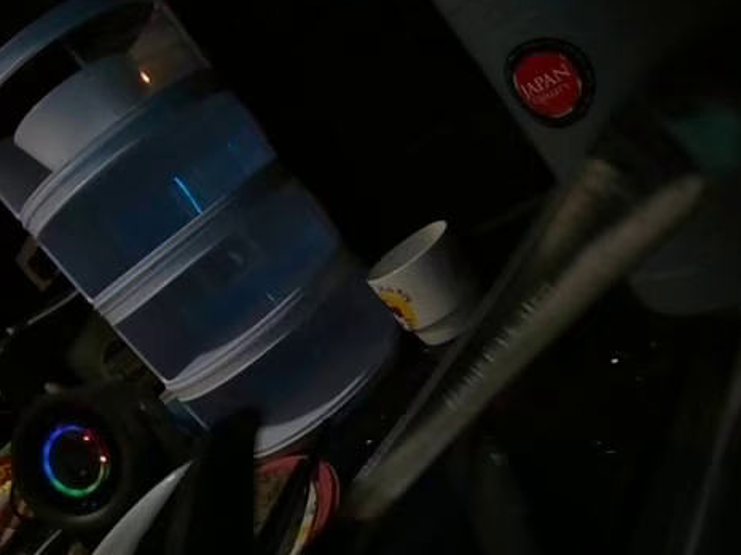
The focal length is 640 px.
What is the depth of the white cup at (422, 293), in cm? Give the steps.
Real size ≈ 7.6 cm
Opposite edges: (394, 315), (464, 262)
Size in the image = √((464 − 394)² + (315 − 262)²) = 88 px
Depth = focal length × real size ÷ size in the image = 640 × 7.6 ÷ 88 = 55.3 cm
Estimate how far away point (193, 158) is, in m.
0.564
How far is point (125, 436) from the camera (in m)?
0.645
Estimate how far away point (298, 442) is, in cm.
57.0
